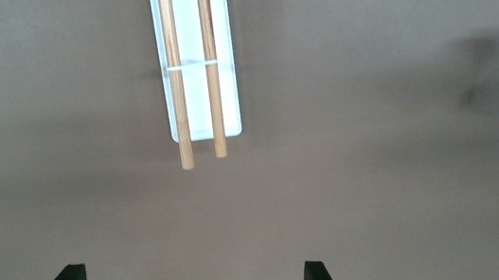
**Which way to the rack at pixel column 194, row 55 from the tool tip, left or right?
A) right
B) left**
B

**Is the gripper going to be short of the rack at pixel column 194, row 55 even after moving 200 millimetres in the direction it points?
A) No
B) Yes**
B

